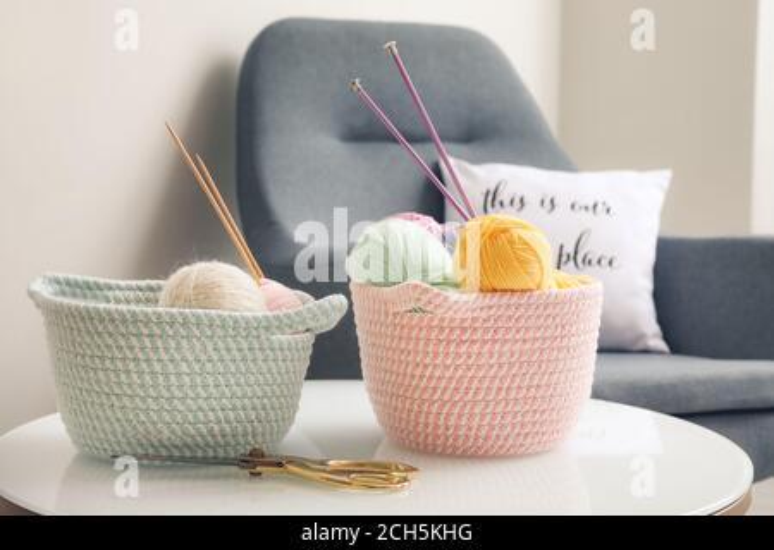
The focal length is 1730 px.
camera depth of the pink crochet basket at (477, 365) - 5.3 feet.
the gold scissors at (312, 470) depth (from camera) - 5.2 feet.
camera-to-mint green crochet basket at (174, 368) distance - 5.2 feet.
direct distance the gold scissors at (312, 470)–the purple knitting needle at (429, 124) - 1.2 feet.
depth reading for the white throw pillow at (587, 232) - 9.3 feet.
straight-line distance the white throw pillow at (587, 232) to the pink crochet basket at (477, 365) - 4.1 feet.
